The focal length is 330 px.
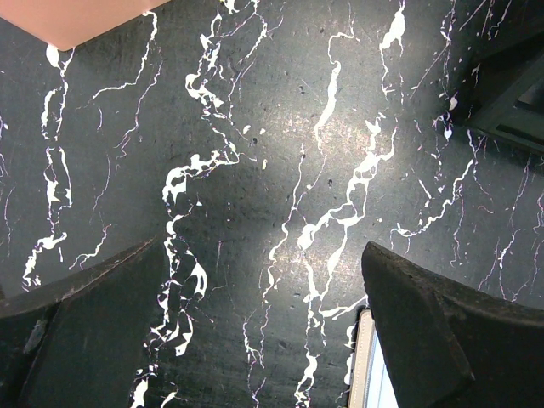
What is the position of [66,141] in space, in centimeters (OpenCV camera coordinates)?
(-14.5, -4.7, 24.0)

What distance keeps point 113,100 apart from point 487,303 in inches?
9.76

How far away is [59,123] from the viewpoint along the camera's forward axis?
0.24 metres

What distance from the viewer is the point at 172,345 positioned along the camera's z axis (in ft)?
0.86

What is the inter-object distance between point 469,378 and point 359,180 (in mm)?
191

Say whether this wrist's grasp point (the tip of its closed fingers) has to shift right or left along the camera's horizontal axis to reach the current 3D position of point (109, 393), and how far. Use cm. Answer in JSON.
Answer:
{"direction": "left", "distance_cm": 4.5}

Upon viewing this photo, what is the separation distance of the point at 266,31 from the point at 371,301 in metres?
0.20

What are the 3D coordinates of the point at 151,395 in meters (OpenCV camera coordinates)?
(-0.093, 0.154, 0.268)

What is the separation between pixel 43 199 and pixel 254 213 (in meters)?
0.16

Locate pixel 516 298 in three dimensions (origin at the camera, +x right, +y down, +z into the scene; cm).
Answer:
(20.3, 7.5, 26.7)

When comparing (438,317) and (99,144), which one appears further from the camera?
(99,144)

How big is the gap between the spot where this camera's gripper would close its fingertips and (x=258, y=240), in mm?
105

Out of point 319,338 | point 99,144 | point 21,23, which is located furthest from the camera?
point 319,338

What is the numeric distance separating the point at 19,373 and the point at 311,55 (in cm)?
23.8

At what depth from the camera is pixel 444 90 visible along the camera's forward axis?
0.24m

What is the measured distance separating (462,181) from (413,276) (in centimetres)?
19.1

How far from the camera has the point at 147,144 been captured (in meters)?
0.24

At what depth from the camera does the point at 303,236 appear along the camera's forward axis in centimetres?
25.5

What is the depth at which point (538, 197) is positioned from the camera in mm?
257

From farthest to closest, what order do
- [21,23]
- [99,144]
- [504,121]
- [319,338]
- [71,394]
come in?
[319,338] → [99,144] → [504,121] → [21,23] → [71,394]

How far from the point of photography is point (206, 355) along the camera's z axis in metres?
0.27

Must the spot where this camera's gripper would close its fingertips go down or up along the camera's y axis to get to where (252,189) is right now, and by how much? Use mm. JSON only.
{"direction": "up", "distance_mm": 31}

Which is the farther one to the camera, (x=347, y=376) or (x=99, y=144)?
(x=347, y=376)

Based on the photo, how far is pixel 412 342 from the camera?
9.7 centimetres

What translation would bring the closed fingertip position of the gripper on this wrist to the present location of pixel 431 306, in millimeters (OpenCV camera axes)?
(45, 7, -63)

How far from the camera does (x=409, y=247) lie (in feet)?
0.85

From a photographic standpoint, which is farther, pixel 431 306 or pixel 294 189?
pixel 294 189
